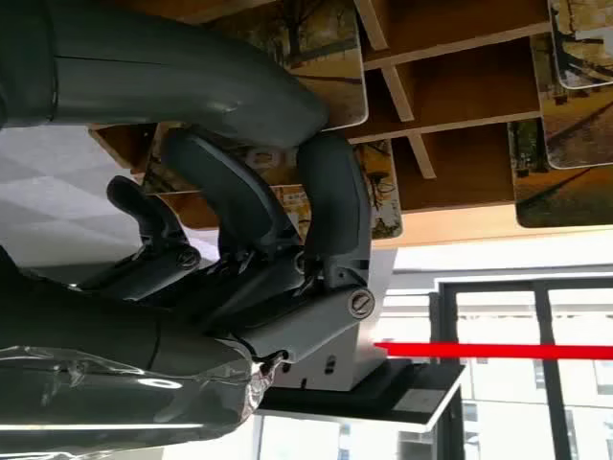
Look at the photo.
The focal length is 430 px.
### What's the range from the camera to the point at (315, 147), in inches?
Roughly 4.6in.

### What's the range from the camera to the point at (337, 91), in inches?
Roughly 4.4in.

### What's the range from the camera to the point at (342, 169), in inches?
Roughly 4.7in.

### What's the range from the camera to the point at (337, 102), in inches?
Roughly 4.5in.

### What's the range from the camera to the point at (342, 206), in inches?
Roughly 4.7in.

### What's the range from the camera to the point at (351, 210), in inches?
Roughly 4.7in.

